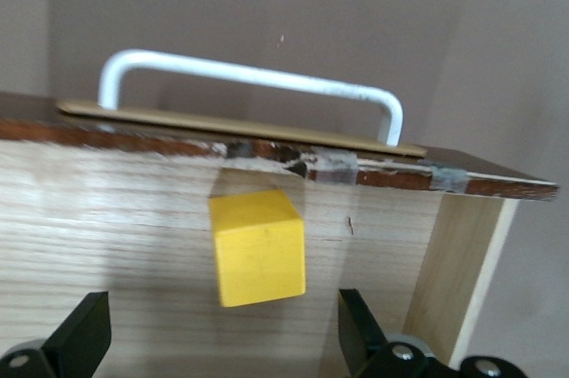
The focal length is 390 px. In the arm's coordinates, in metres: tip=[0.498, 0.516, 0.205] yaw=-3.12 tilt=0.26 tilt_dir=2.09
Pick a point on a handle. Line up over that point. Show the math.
Handle: at (248, 79)
Spot straight below the gripper: (220, 251)
Error right in the image ~ 0.020 m
Error up in the image ~ 0.082 m
Image right, in the arm's axes = (cos(yaw), sin(yaw)) = (cos(-3.12), sin(-3.12)) = (-1.000, -0.022)
Image up, in the arm's axes = (-sin(yaw), cos(yaw)) = (0.022, -1.000)
Move = error right * image right + error up * image up = 0.020 * (-1.000, -0.022) + 0.082 * (0.022, -1.000) = (-0.018, -0.082) m
Target = tip + move = (0.498, 0.516) + (-0.018, -0.082) = (0.480, 0.434) m
Length of the move = sqrt((-0.018)**2 + (-0.082)**2) = 0.084 m
Lined up to begin with (within 0.02 m)? 0.084 >= 0.02, so no
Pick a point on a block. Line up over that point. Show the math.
Block: at (258, 247)
Spot straight below the gripper: (220, 251)
Error right in the image ~ 0.020 m
Error up in the image ~ 0.001 m
Image right, in the arm's axes = (cos(yaw), sin(yaw)) = (cos(-3.12), sin(-3.12)) = (-1.000, -0.022)
Image up, in the arm's axes = (-sin(yaw), cos(yaw)) = (0.022, -1.000)
Move = error right * image right + error up * image up = 0.020 * (-1.000, -0.022) + 0.001 * (0.022, -1.000) = (-0.020, -0.001) m
Target = tip + move = (0.498, 0.516) + (-0.020, -0.001) = (0.478, 0.515) m
Length of the move = sqrt((-0.020)**2 + (-0.001)**2) = 0.02002 m
Lined up to begin with (within 0.02 m)? 0.02002 >= 0.02, so no
